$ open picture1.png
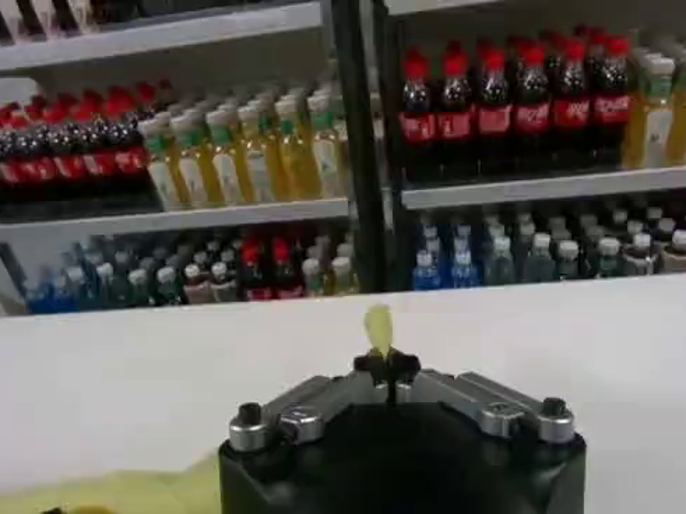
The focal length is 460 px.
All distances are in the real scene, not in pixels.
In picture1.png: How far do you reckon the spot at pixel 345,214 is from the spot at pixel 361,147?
17.6 centimetres.
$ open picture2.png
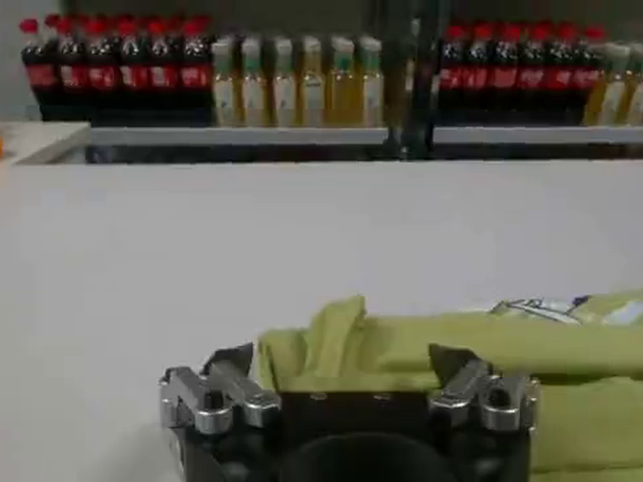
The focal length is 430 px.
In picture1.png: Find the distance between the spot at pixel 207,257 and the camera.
116.5 centimetres.
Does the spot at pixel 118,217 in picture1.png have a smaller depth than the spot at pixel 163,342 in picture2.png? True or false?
False.
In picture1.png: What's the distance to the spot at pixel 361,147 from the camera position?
81.1 centimetres.
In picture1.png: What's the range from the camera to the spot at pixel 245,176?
99.3 centimetres.
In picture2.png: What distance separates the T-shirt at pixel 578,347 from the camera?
25.6 centimetres.
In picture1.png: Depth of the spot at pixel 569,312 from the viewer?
39.1 centimetres.
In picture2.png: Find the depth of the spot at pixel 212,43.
103.5 centimetres.
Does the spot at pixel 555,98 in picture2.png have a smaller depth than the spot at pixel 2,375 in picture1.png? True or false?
False.
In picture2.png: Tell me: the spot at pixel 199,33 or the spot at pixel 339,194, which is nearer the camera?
The spot at pixel 339,194.
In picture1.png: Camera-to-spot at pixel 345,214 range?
95.1 centimetres.
